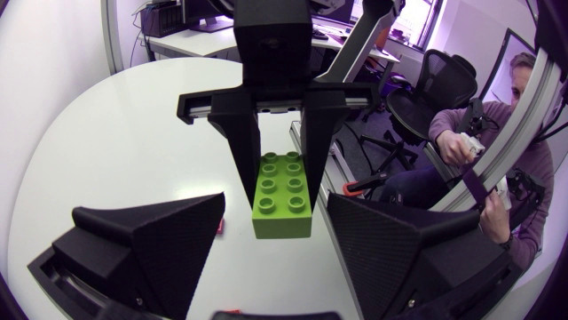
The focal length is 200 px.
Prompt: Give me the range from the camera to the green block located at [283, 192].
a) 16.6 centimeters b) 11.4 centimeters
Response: b

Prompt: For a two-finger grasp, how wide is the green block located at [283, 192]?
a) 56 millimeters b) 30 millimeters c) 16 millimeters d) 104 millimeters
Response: b

